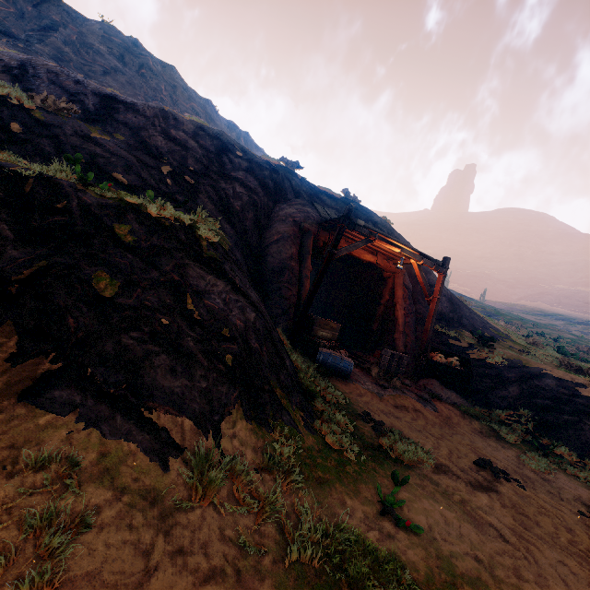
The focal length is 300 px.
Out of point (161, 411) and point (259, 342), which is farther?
point (259, 342)

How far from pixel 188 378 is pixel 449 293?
15.9 m

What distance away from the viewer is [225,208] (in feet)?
33.2

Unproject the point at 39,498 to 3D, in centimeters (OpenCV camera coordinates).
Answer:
(-163, 130, 188)

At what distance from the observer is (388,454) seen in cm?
467

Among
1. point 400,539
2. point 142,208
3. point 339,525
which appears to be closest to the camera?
point 339,525

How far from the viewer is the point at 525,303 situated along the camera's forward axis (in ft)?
248

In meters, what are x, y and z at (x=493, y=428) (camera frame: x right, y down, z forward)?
(5.76, 3.86, 8.55)

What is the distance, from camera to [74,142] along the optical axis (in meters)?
8.22

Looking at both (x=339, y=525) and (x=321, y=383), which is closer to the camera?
(x=339, y=525)

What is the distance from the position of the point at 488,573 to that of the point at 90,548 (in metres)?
3.42

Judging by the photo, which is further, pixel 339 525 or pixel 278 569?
pixel 339 525

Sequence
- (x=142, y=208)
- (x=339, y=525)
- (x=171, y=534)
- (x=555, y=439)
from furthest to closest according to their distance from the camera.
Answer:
(x=555, y=439), (x=142, y=208), (x=339, y=525), (x=171, y=534)

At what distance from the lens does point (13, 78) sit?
10.6m

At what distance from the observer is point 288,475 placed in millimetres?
3066

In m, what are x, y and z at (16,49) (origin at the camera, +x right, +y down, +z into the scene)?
(-18.83, -16.59, 19.92)

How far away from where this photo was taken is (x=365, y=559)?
2.43m

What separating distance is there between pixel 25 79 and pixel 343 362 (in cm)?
1520

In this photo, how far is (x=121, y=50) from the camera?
2867 cm

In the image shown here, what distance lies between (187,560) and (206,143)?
13.8 meters

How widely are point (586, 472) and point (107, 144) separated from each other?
15823mm

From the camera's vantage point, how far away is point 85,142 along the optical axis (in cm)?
851

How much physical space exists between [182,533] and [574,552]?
482cm
